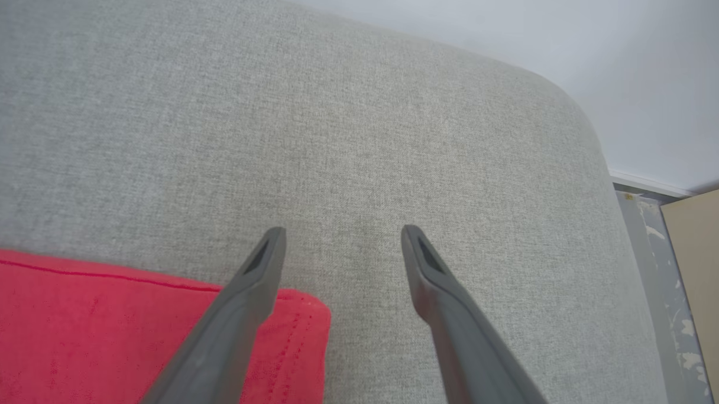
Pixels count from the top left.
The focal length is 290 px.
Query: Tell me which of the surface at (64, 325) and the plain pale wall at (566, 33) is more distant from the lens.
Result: the plain pale wall at (566, 33)
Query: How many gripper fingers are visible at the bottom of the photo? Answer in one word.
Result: Two
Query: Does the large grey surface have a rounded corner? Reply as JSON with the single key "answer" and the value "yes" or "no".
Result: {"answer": "yes"}
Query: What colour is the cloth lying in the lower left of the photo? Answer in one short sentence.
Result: The cloth is red.
